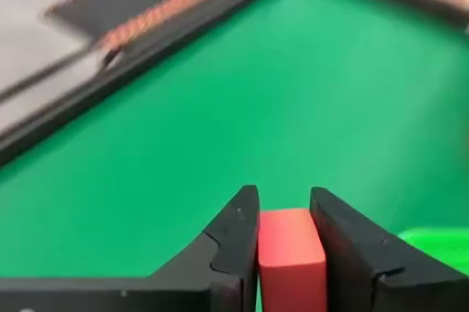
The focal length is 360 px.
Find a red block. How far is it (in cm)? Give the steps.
Location: (291, 273)
Edge pixels: (261, 275), (326, 274)
Span in the image = sqrt((326 - 261)^2 + (275 - 274)^2) = 65 px
True span: about 1.4 cm
Distance from the camera = focal length * true span / span in the image = 360 * 1.4 / 65 = 7.8 cm
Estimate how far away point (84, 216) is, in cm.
28.9
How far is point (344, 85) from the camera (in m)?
0.415
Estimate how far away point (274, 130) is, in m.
0.363
